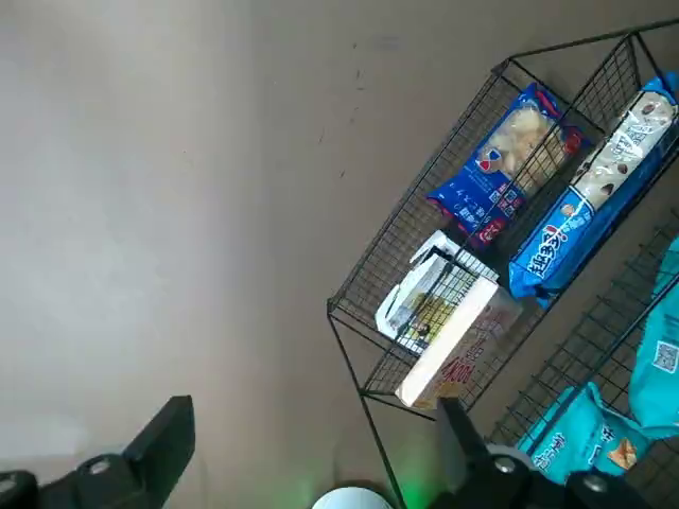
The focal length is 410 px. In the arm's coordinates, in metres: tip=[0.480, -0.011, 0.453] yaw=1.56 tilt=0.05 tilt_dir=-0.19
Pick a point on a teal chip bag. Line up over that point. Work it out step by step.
Teal chip bag: at (654, 386)
Going straight down, the gripper lands at: (339, 241)
Error right in the image: about 0.182 m
Error up in the image: about -0.032 m
Image right, in the arm's axes = (cos(yaw), sin(yaw)) = (cos(1.56), sin(1.56)) = (0.011, 1.000)
Image up, in the arm's axes = (-sin(yaw), cos(yaw)) = (-1.000, 0.011)
Move = error right * image right + error up * image up = 0.182 * (0.011, 1.000) + (-0.032) * (-1.000, 0.011) = (0.034, 0.182) m
Goal = tip + move = (0.480, -0.011) + (0.034, 0.182) = (0.514, 0.171) m
Distance to move = sqrt(0.034^2 + 0.182^2) = 0.185 m
Lined up before the move (within 0.02 m)? 0.185 >= 0.02, so no
